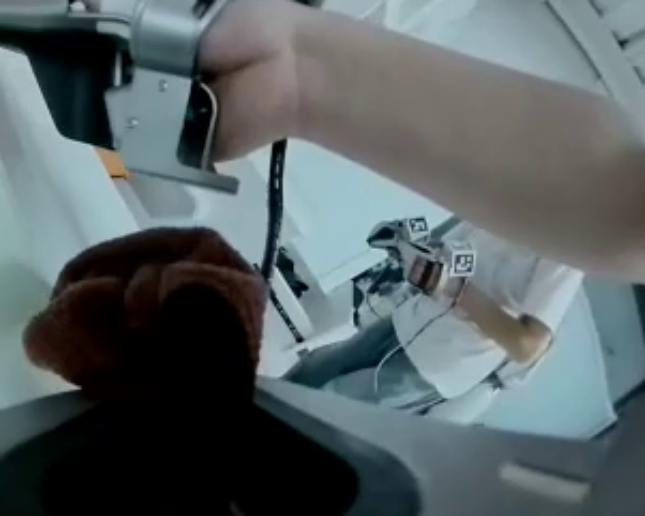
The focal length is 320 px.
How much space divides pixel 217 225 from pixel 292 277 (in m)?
0.290

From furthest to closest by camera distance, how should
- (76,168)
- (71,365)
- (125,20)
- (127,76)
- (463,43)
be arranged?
(463,43)
(76,168)
(127,76)
(125,20)
(71,365)

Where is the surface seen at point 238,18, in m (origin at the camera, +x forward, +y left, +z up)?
(0.114, 0.028, 0.102)

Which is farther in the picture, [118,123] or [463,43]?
[463,43]

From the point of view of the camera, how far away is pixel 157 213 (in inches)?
31.88

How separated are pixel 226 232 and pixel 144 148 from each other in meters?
0.740

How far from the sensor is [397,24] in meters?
0.886

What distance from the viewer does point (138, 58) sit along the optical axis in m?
0.104

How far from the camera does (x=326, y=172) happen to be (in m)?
2.030

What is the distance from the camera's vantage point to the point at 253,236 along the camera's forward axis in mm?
848

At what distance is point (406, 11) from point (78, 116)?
40.26 inches

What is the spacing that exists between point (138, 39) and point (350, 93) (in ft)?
0.305

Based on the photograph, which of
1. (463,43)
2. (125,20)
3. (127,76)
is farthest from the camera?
(463,43)

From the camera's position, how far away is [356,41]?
130mm

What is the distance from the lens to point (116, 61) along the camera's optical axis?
0.126 meters

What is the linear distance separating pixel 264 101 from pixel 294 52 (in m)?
0.026

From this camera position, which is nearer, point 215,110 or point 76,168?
point 215,110

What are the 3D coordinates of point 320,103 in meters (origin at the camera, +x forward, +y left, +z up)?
(0.139, -0.002, 0.068)

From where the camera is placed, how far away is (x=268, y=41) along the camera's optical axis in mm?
124

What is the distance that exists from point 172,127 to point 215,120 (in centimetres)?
2.2

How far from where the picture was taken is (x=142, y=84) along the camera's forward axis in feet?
0.367

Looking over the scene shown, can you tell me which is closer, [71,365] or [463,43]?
[71,365]

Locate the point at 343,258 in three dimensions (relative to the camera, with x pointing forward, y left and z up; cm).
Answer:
(217.8, -13.9, -0.1)
